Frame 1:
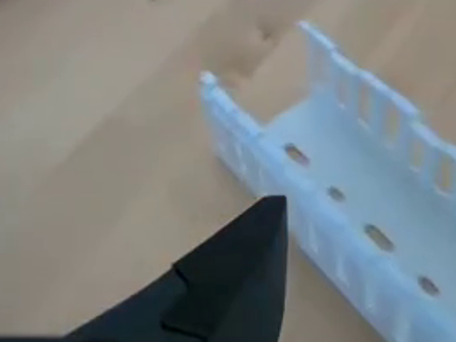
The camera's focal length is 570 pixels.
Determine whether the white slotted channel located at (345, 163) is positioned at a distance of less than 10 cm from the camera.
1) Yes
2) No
2
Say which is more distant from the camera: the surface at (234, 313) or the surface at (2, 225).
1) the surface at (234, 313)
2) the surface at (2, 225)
2
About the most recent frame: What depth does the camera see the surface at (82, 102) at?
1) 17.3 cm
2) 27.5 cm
2
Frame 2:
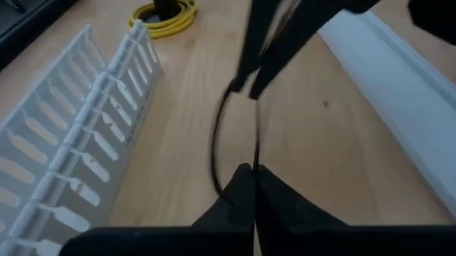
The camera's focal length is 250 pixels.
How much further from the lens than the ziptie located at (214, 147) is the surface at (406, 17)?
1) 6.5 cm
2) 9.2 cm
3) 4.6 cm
1
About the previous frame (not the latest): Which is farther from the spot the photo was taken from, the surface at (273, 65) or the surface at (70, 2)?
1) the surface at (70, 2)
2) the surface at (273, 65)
1
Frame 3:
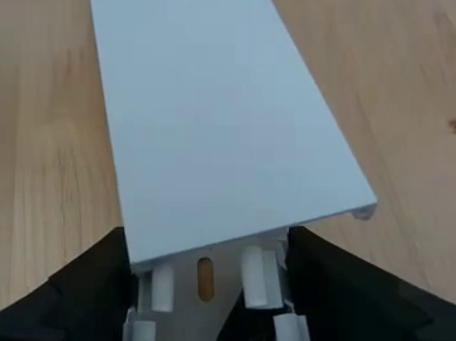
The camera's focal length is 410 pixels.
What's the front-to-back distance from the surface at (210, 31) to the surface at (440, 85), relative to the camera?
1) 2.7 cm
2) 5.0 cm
2
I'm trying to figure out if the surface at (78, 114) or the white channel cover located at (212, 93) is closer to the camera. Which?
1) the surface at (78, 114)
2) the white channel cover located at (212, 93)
2
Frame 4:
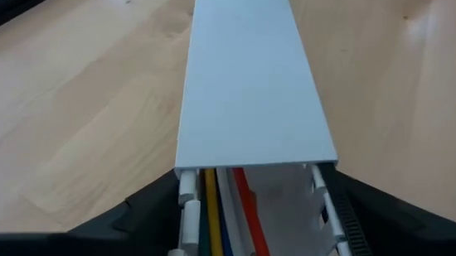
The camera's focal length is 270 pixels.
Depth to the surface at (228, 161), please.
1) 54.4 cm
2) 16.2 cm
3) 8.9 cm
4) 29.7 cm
3
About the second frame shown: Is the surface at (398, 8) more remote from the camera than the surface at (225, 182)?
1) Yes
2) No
1
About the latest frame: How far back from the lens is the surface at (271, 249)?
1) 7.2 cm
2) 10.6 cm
2
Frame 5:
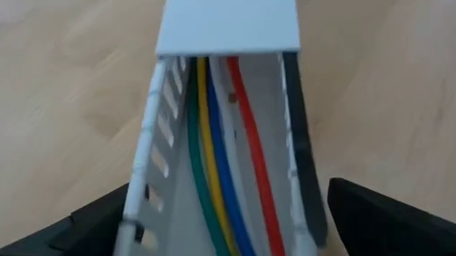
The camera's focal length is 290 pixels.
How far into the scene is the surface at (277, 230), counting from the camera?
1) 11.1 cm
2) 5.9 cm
1
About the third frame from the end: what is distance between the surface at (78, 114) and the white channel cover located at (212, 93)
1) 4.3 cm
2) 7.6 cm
2
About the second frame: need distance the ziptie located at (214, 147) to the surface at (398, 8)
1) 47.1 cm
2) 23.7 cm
2
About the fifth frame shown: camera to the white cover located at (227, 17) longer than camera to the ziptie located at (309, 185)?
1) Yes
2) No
1
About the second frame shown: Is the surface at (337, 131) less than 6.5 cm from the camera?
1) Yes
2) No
2
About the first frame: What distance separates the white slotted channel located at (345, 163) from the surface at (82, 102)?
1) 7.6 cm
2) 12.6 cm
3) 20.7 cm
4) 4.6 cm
2
